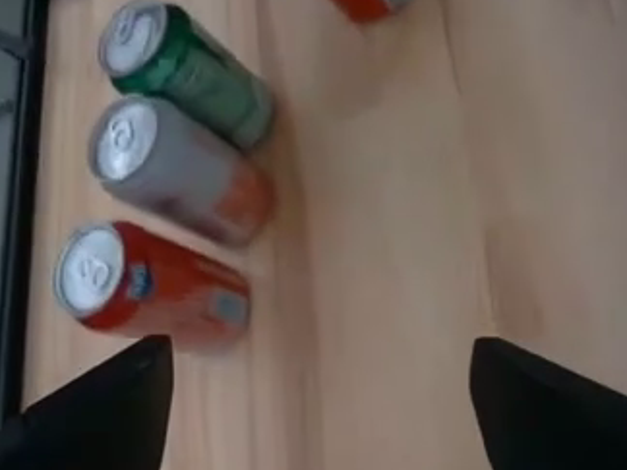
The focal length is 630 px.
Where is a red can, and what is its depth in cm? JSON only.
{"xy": [140, 285], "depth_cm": 33.6}
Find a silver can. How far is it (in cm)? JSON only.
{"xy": [171, 169], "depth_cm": 35.5}
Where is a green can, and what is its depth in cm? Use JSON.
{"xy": [165, 60], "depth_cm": 36.6}
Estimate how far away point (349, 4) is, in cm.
41.8
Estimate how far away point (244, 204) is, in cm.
41.3
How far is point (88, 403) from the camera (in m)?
0.077
